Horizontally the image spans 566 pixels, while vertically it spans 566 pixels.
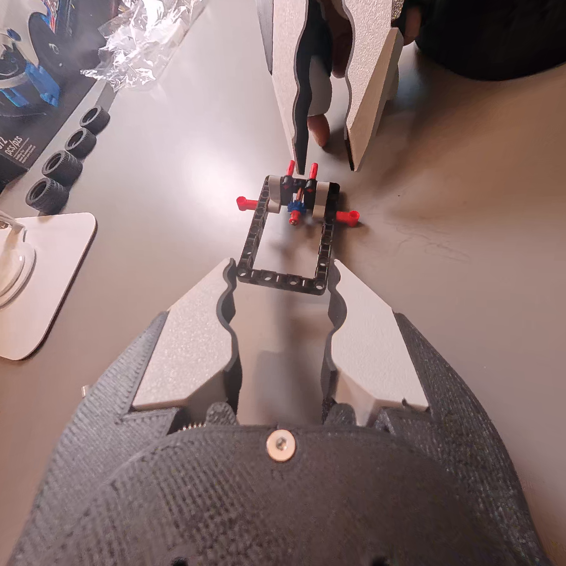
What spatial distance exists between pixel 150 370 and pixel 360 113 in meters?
0.160

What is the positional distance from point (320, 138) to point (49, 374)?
12.37 inches

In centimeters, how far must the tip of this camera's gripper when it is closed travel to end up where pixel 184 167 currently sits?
18.5

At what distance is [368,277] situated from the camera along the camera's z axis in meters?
0.153

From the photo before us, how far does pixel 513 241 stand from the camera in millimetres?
134

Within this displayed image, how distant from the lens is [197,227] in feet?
0.719

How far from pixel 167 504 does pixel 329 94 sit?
25.0 centimetres

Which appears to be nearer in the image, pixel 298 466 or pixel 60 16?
pixel 298 466

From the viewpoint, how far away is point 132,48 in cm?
38.8

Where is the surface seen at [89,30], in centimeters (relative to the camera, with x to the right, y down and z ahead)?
(-33.5, -43.6, 41.1)

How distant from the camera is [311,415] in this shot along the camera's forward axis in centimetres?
13.6

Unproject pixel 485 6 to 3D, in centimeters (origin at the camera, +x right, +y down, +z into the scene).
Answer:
(14.8, -20.2, 17.4)

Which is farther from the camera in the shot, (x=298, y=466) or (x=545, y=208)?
(x=545, y=208)

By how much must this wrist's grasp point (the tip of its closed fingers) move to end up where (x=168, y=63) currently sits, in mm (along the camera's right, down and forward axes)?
(-174, -320, 209)

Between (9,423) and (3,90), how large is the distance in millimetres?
461

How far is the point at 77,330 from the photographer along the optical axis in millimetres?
222

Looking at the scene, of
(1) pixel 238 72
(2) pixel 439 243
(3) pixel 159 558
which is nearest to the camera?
(3) pixel 159 558

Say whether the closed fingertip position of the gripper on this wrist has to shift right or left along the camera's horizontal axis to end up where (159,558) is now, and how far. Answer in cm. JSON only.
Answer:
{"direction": "left", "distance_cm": 1.9}

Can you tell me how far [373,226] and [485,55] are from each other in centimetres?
14.7

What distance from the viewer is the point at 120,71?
38.9 cm

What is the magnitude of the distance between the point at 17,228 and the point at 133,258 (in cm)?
21.8

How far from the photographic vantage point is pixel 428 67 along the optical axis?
0.649ft

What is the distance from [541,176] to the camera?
0.141 m

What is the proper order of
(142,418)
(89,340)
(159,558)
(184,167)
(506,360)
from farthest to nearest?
(184,167) > (89,340) > (506,360) > (142,418) > (159,558)

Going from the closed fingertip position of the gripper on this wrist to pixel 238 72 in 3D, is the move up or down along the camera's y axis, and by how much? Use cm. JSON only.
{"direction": "up", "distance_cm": 24.3}

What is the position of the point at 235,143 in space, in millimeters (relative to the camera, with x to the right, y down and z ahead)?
(-49, -144, 245)

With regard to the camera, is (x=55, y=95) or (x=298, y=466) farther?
(x=55, y=95)
